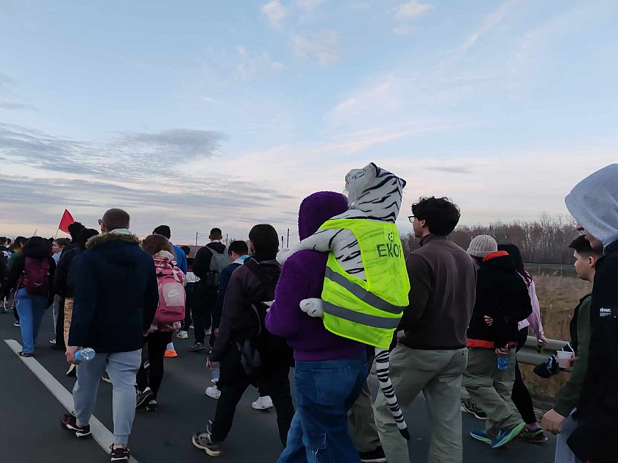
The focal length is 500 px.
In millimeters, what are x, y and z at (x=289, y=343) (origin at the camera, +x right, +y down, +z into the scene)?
(-107, 618, 2730)

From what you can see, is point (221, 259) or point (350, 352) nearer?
point (350, 352)

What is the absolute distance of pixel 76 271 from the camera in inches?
153

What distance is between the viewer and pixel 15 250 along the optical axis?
14179 millimetres

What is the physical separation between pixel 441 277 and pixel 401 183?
33.0 inches

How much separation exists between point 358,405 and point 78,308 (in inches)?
93.3

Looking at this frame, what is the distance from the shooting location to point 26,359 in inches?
300

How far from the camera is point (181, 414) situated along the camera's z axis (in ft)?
17.2

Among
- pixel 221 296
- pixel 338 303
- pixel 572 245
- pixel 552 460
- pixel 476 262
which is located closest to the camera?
pixel 338 303

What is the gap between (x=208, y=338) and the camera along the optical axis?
986 cm

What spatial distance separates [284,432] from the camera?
12.8 feet

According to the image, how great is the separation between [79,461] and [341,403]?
256 centimetres

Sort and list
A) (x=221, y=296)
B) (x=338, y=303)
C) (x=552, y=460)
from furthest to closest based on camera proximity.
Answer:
(x=221, y=296), (x=552, y=460), (x=338, y=303)

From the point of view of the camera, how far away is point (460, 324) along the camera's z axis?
349cm

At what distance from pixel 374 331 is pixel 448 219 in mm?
1407

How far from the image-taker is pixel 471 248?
5028 millimetres

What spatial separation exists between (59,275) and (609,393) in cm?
678

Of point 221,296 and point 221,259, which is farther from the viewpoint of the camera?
point 221,259

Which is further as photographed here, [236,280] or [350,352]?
[236,280]

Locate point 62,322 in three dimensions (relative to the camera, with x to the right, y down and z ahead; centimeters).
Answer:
(-424, 158, 862)

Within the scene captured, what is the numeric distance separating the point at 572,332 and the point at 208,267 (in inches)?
259

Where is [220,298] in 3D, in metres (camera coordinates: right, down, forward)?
(-1.08, 0.82, 6.08)

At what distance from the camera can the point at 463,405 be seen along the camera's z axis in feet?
18.1
